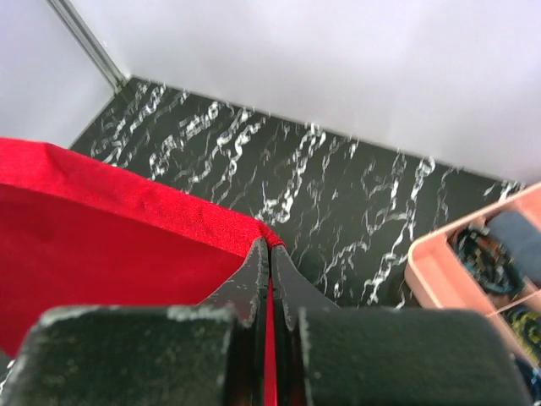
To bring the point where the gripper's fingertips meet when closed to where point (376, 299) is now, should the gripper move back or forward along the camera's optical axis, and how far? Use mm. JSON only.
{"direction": "forward", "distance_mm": 349}

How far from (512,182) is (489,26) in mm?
291

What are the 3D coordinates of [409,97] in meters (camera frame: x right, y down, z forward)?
(0.207, -0.166, 0.502)

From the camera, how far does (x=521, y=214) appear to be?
445 millimetres

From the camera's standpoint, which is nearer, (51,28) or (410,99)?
(410,99)

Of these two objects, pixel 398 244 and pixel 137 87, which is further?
pixel 137 87

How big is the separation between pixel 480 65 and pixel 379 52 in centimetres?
12.7

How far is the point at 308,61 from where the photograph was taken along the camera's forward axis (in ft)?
1.740

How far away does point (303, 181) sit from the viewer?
0.612 metres

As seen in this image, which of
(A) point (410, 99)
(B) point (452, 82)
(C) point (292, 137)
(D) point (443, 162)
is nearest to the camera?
(B) point (452, 82)

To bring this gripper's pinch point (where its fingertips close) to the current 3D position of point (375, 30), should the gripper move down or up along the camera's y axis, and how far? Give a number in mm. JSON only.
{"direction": "up", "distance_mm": 251}

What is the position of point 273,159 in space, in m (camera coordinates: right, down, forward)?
(-0.001, -0.092, 0.645)

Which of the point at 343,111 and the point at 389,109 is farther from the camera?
the point at 343,111

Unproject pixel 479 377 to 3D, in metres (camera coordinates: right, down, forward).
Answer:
(0.019, 0.016, 0.030)

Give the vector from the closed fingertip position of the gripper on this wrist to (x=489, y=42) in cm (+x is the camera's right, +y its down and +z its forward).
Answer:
(25.3, -21.1, 23.3)

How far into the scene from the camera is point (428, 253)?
0.484 meters

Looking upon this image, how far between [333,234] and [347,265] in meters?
0.056

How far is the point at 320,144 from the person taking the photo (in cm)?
64.6

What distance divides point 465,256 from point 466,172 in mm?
193

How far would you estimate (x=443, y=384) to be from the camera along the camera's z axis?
30 mm

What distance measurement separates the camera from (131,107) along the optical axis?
0.775 metres

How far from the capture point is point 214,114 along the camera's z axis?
0.724 m

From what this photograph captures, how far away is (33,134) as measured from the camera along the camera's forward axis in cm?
73.1

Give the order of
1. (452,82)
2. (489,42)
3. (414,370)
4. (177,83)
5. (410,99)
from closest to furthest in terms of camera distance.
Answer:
1. (414,370)
2. (489,42)
3. (452,82)
4. (410,99)
5. (177,83)

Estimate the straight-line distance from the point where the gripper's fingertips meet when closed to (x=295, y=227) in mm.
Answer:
426

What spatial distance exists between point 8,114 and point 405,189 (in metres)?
0.798

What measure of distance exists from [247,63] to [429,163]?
376mm
